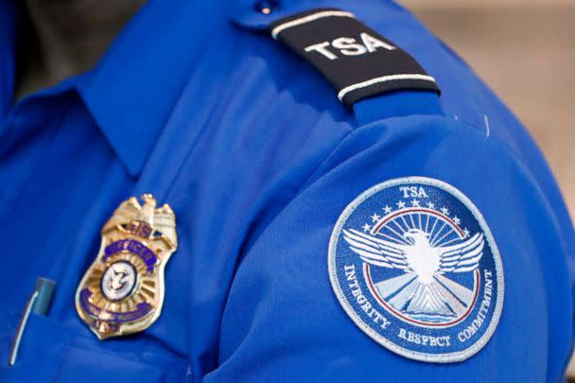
Judging by the image, how wide do you think the tsa shoulder patch seen at (417, 269) is in centimeters? Leave out the unit.
=> 8.7
Estimate the actual length of the gold badge seen at (129, 269). Answer in centimeters. Leave out the unit.
=> 7.3
Estimate how far from the lens the gold badge seen at (129, 269) is. Answer in centimeters. Leave out the unit.
=> 73.9
Please report the distance between the lens and the tsa shoulder patch seen at (417, 269). Answer in centimeters. Leave out the unit.
=> 67.3
